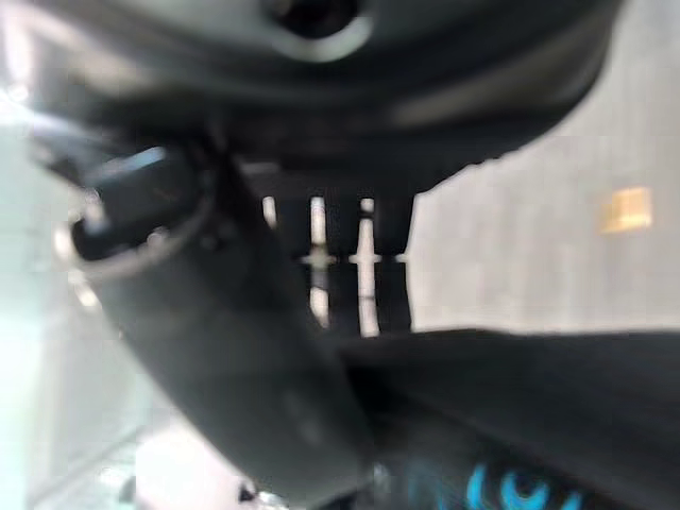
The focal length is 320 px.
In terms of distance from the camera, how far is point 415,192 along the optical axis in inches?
4.03

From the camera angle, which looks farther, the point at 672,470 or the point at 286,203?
the point at 286,203

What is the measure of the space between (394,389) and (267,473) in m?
0.03

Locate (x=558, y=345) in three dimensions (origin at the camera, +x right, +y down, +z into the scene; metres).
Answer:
(0.043, 0.016, 0.063)

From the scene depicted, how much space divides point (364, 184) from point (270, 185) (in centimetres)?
2.6

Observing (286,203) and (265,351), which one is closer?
(265,351)

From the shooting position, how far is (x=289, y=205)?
0.358ft

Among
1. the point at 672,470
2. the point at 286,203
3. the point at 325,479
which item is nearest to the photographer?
the point at 672,470

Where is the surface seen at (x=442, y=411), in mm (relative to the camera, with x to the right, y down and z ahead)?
(20, 28, 62)

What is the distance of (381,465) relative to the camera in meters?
0.07

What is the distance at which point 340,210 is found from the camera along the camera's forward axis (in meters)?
0.12

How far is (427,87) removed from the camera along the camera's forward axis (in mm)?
55

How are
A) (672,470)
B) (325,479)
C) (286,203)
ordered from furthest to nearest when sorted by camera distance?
(286,203) → (325,479) → (672,470)

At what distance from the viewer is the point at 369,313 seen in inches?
5.13

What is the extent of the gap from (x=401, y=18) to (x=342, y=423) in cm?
6.9

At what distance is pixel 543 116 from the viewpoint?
6.7 centimetres

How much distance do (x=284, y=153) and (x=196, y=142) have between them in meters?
0.02

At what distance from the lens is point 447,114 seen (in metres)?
0.06

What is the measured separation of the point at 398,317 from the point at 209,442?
0.09 metres

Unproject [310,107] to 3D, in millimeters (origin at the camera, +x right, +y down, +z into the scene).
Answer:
(-5, -28, 57)

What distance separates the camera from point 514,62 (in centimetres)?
5.3

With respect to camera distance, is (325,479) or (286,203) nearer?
(325,479)
